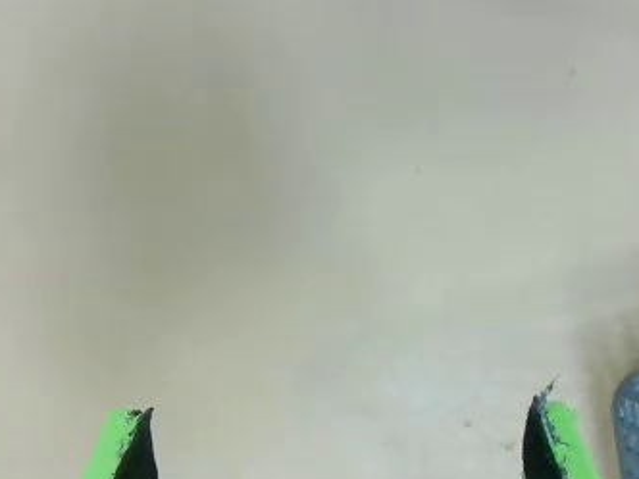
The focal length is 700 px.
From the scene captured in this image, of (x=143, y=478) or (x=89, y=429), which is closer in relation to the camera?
(x=143, y=478)

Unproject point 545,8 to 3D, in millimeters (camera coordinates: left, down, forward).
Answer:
(-117, -120, 334)

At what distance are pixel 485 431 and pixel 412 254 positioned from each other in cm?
9.9

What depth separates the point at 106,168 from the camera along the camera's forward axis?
0.32 metres

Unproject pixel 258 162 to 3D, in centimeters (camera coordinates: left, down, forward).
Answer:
(2.8, -3.6, 32.5)

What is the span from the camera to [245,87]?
32.3cm

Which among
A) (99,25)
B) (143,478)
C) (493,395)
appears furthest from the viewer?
(493,395)

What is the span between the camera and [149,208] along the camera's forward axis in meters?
0.32

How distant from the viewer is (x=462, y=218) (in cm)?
33.4

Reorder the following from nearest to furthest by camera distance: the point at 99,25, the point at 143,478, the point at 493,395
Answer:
1. the point at 143,478
2. the point at 99,25
3. the point at 493,395

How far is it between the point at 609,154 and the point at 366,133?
0.423 ft

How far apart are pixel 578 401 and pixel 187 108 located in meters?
0.25

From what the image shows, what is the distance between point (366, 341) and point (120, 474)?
22.8 centimetres

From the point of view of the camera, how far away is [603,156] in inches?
13.37

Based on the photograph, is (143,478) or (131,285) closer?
(143,478)

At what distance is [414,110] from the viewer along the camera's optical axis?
1.084 feet

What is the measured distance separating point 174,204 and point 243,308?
59 mm

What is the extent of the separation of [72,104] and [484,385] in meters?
0.24

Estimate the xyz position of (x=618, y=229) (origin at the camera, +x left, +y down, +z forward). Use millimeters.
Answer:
(-156, -5, 342)

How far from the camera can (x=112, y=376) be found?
0.32 meters

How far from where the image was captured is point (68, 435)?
1.053ft

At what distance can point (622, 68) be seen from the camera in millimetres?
339
